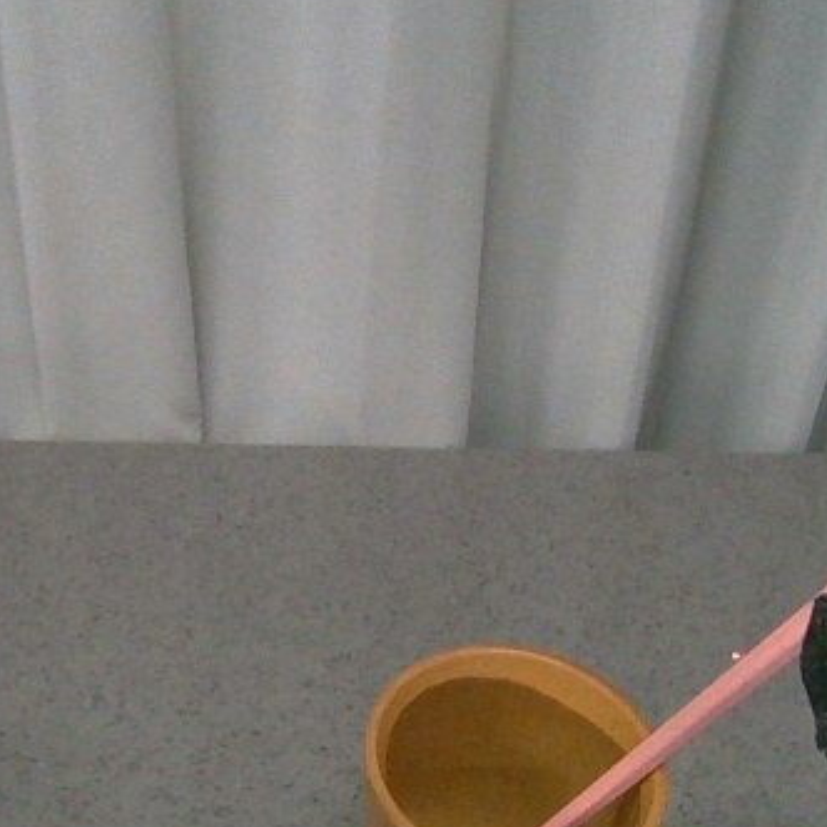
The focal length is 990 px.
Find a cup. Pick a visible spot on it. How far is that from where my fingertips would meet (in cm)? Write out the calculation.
Where the fingertips would meet: at (373, 621), depth ≈ 10.0 cm
Cup: at (484, 736), depth ≈ 32.0 cm
Ahead = object depth - fingertip depth = 32.0 - 10.0 = 22.0 cm
Right of the fingertips ≈ 5.3 cm
Down from the fingertips ≈ 8.7 cm
Total distance = √(ahead² + right² + down²) = √(22.0² + 5.3² + 8.7²) = 24.2 cm
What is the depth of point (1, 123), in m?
0.548
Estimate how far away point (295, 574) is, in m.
0.528
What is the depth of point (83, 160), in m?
0.528
